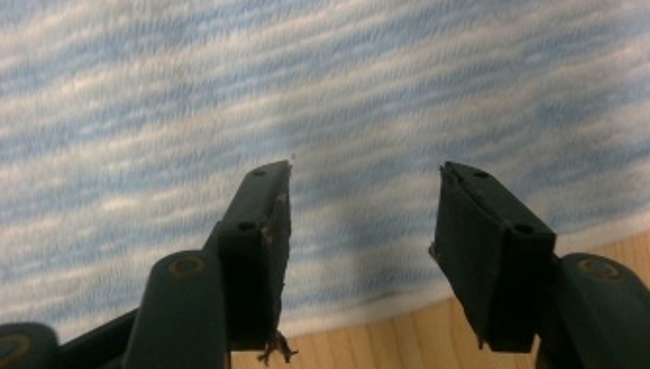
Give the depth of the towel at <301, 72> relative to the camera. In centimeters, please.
12.7 cm from the camera.

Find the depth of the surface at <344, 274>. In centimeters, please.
It's roughly 14.3 cm from the lens.

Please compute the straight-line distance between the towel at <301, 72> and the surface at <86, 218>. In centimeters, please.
Somewhere around 8.5 cm.

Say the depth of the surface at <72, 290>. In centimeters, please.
14.3 cm or so.

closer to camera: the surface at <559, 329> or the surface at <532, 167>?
That's the surface at <559, 329>.

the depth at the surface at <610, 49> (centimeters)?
12.6 cm.

